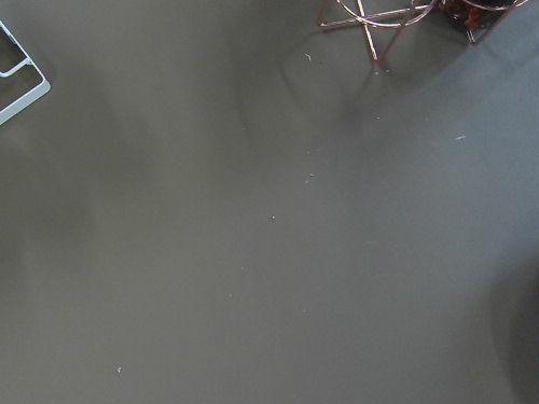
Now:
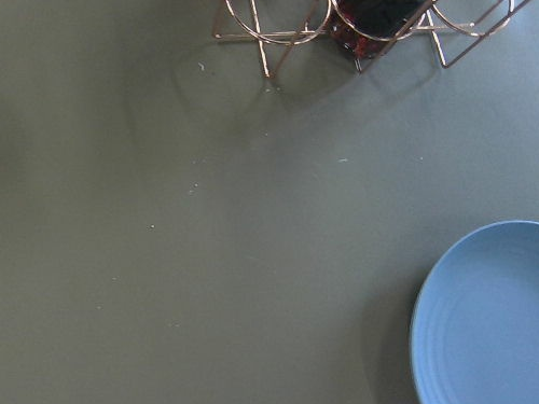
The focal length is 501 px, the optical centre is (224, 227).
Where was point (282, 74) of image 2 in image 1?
[392, 56]
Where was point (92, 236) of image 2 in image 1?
[217, 230]
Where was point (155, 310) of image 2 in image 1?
[281, 297]
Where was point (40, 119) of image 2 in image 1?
[163, 124]
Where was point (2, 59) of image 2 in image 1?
[125, 72]
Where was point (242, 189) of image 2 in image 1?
[356, 174]
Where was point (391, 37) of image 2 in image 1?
[508, 5]
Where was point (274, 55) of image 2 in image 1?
[382, 39]
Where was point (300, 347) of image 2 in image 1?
[426, 328]
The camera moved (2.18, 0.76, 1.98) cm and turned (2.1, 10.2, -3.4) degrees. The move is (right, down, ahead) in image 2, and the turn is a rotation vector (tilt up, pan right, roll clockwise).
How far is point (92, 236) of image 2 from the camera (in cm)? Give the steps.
Match in image 1: (217, 230)
Lens distortion: small
Corrected for the turn = (217, 230) rotated by (-2.1, -10.2, 3.4) degrees = (126, 246)
Disparity in x = 126 − 92 = 34 px
Pixels from centre = 126 − 224 = -98 px
Depth = (focal length × move right − pixels from centre × move ahead) ÷ disparity = (501 × 2.18 − (-98) × 1.98) ÷ 34 = (1092.18 − (-194.04)) ÷ 34 = 1286.22 ÷ 34 = 37.8 cm
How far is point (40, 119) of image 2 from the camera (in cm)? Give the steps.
Match in image 1: (163, 124)
Lens distortion: small
Corrected for the turn = (163, 124) rotated by (-2.1, -10.2, 3.4) degrees = (76, 133)
Disparity in x = 76 − 40 = 36 px
Pixels from centre = 76 − 224 = -148 px
Depth = (focal length × move right − pixels from centre × move ahead) ÷ disparity = (501 × 2.18 − (-148) × 1.98) ÷ 36 = (1092.18 − (-293.04)) ÷ 36 = 1385.22 ÷ 36 = 38.5 cm
